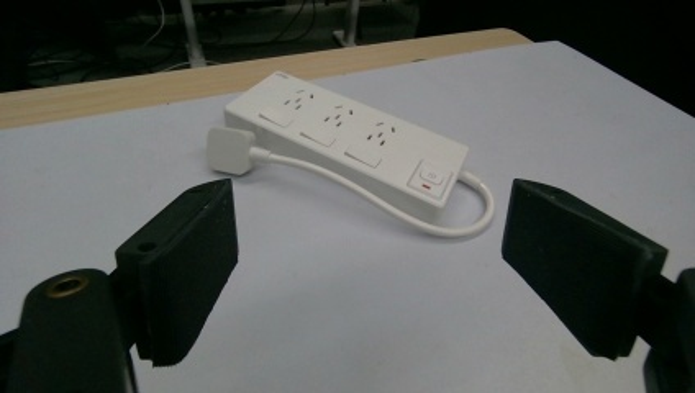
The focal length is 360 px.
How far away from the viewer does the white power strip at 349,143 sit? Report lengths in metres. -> 0.310 m
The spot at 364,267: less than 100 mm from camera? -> no
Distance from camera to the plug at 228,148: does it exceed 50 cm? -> no
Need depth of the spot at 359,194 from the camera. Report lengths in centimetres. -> 27.4 cm
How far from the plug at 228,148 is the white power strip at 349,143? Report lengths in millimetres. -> 101 mm
